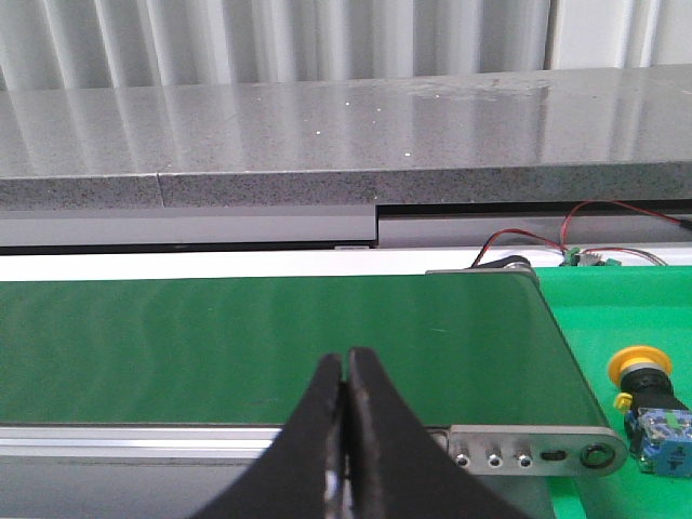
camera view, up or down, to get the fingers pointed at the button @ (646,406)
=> down
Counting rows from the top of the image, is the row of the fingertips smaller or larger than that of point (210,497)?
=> smaller
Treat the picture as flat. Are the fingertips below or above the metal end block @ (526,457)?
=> above
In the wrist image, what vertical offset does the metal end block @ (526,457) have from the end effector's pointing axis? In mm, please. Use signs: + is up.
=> -107
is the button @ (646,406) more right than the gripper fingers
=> yes
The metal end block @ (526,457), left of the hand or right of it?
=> right
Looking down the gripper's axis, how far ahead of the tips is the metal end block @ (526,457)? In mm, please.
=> 101
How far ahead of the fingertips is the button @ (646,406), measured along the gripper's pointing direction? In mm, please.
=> 167
